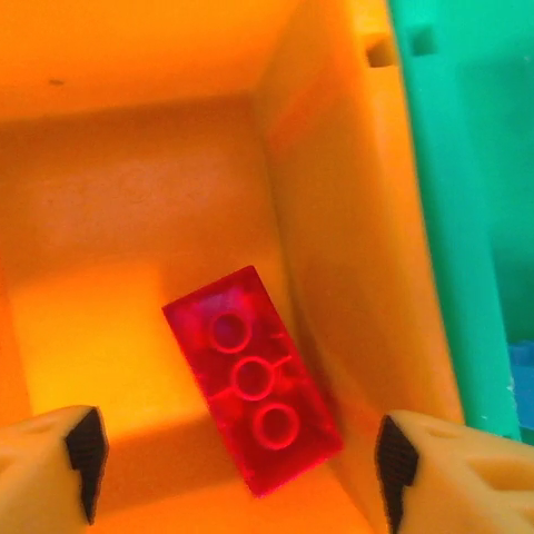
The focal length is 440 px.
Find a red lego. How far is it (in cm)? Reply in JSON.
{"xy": [274, 422], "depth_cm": 13.6}
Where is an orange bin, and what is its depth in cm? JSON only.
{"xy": [96, 156], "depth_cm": 15.6}
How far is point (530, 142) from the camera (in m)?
0.18
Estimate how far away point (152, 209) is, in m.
0.16
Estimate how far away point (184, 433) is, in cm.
16.0
